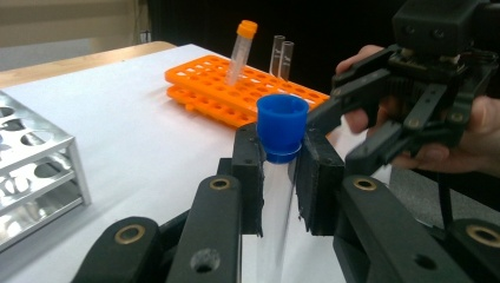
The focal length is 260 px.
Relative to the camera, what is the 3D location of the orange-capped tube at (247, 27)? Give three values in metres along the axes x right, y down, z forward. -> -0.003, -0.143, 0.320
